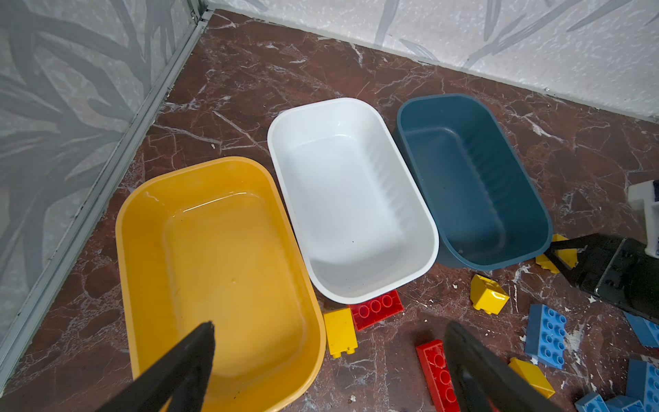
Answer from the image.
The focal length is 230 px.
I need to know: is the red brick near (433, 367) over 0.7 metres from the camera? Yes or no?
No.
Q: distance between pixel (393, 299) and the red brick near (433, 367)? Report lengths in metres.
0.083 metres.
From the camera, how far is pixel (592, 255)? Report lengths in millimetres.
265 millimetres.
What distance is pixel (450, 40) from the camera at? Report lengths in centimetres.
48.0 centimetres.
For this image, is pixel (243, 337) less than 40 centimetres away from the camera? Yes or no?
Yes.
